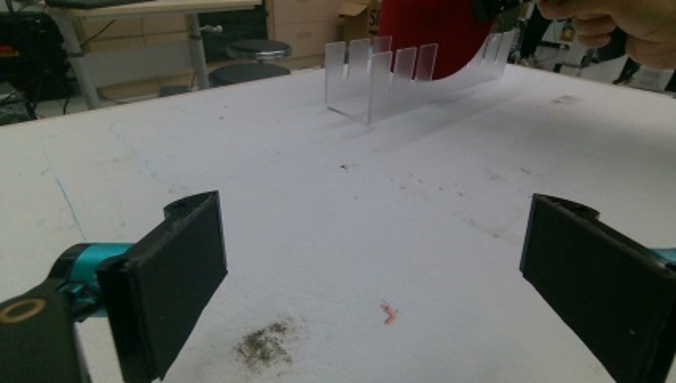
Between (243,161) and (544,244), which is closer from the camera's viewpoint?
(544,244)

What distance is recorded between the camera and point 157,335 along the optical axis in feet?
0.207

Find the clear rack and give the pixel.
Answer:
[415,75]

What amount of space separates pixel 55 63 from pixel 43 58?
0.051 meters

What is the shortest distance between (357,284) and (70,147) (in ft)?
0.885

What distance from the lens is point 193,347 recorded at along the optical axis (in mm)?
141

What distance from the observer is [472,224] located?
217 mm

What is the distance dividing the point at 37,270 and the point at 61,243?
0.020 metres

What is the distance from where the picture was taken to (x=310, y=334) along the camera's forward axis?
0.485ft

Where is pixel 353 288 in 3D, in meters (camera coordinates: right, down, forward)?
(0.007, 0.047, 0.170)

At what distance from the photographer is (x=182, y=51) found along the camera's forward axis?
1831 millimetres

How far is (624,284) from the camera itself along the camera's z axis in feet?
0.215

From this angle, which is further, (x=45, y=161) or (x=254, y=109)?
(x=254, y=109)

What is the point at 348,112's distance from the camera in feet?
1.221

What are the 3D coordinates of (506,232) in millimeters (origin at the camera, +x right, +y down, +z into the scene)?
(103, 25, 211)

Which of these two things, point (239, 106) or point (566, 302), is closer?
point (566, 302)

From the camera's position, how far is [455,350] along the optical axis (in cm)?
14.4

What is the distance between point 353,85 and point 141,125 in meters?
0.222
